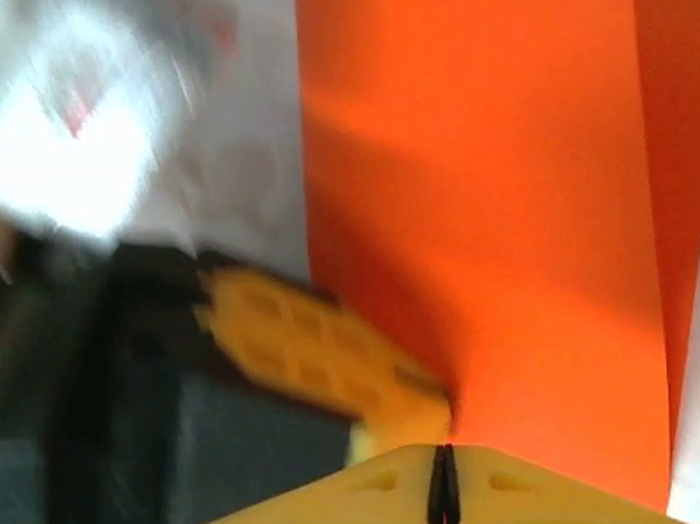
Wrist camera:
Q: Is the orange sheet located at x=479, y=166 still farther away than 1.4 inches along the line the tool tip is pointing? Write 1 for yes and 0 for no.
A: 1
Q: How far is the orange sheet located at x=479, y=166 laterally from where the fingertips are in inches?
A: 0.3 inches to the right, approximately.
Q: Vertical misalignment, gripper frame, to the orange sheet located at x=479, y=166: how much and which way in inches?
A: Offset is 0.5 inches up.
